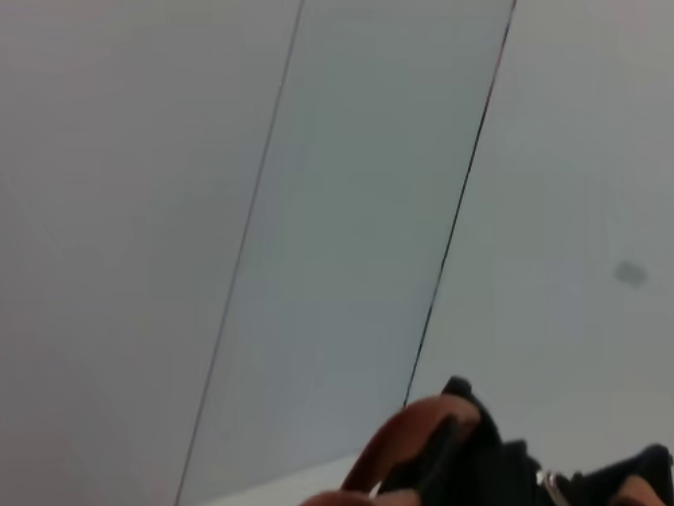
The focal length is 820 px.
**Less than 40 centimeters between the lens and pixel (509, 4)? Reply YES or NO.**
NO

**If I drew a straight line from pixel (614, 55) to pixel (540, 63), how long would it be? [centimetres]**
7

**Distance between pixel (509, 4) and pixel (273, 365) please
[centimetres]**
47

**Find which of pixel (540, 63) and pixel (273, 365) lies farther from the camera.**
pixel (540, 63)

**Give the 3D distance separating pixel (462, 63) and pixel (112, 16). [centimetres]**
47

